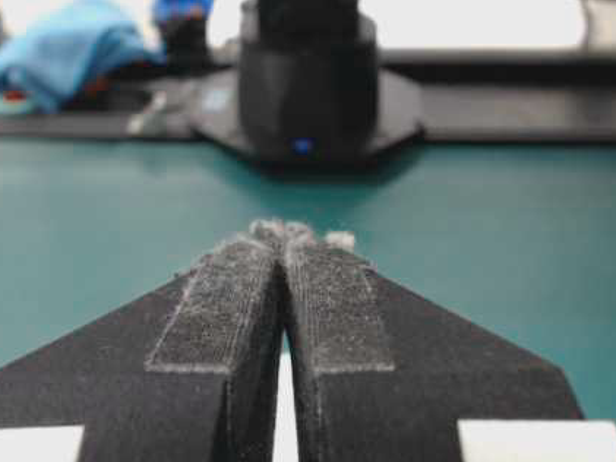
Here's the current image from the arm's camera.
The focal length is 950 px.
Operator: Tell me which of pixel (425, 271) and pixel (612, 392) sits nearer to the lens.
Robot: Pixel (612, 392).
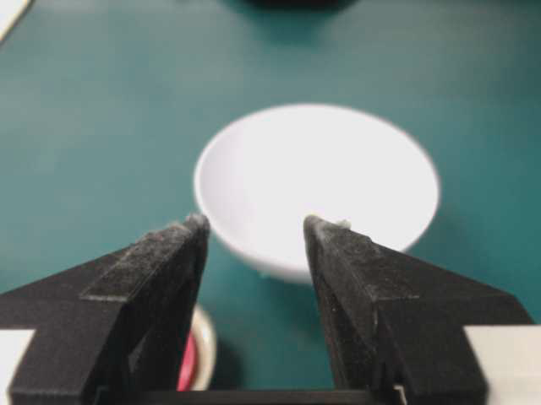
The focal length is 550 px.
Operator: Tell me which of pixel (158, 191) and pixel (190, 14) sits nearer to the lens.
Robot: Pixel (158, 191).
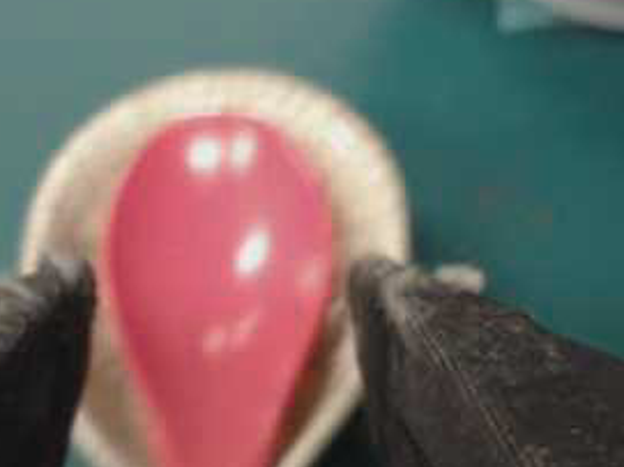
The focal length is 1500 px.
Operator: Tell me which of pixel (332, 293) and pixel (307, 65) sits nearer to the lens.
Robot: Pixel (332, 293).
